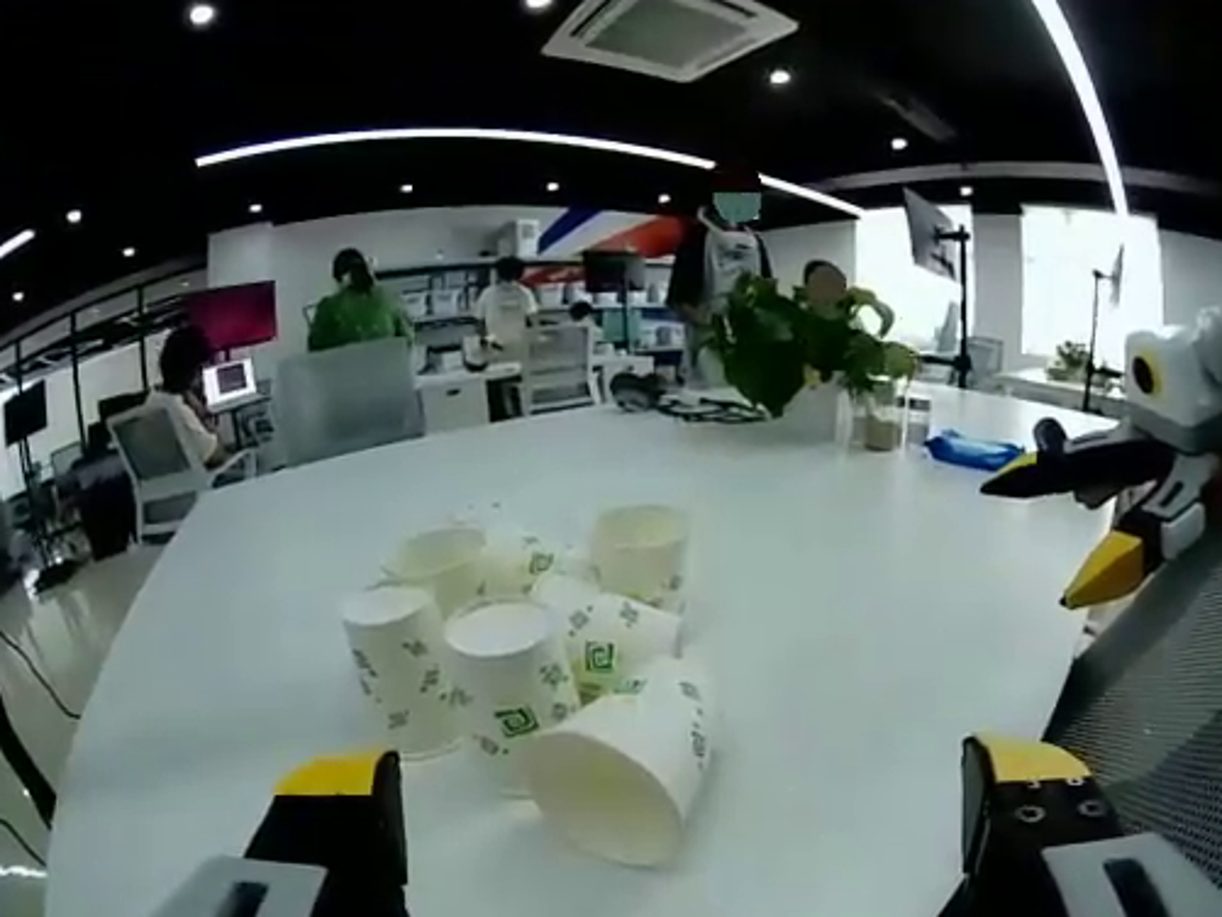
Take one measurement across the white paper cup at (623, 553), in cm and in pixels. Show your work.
Real size ≈ 5.7 cm
Edges: (590, 551), (685, 559)
Size in the image = √((685 - 590)² + (559 - 551)²) = 95 px
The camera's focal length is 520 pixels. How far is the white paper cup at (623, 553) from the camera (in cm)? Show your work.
Depth = focal length · real size / size in the image = 520 · 5.7 / 95 = 31.2 cm
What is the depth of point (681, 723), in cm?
19.8
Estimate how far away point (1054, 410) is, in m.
1.370
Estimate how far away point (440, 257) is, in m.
4.513
